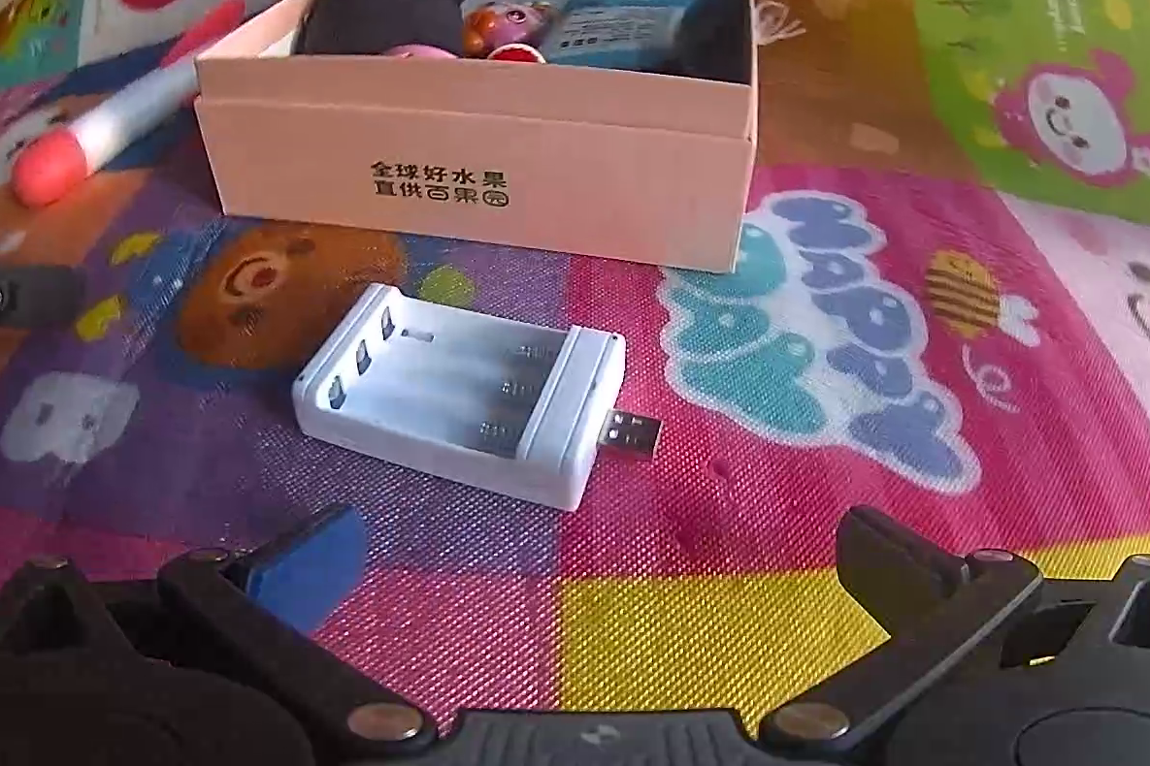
Q: Someone behind the camera has a finger on the dark plush toy. Should I tell them to slide it left or right to reach the blue packet at pixel (616,23)?
A: Right.
Q: Someone ordered these by distance from the lens, farthest first: the dark plush toy, then the white USB battery charger. Is that wrong or correct?
A: Correct.
Q: To tow the dark plush toy farther from the blue packet at pixel (616,23), which way should the robot drag it, left or right?
A: Left.
Q: Would it be accurate to say the white USB battery charger is farther from the camera than the blue packet at pixel (616,23)?
A: No.
